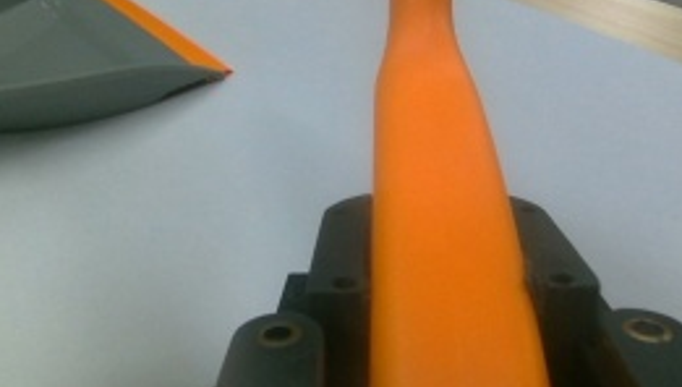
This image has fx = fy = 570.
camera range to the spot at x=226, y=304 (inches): 7.2
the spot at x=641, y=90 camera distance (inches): 9.8
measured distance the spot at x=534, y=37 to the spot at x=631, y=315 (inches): 9.8
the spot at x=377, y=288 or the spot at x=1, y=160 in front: spot at x=377, y=288
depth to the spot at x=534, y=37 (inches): 11.4
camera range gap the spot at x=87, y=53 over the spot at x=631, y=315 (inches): 9.5
